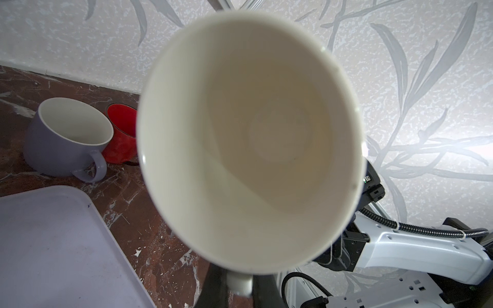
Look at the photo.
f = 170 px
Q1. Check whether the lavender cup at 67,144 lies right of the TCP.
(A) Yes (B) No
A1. (B)

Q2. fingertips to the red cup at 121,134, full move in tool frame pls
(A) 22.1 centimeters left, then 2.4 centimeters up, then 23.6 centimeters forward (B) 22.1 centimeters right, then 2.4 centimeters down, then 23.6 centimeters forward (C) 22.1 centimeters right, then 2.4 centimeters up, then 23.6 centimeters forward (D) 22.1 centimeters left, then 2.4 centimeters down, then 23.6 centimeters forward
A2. (D)

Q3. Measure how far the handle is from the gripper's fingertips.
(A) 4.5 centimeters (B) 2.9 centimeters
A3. (B)

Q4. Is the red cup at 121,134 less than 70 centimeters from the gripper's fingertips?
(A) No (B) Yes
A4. (B)

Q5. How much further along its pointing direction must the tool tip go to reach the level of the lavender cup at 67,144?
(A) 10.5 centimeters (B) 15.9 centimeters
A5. (B)

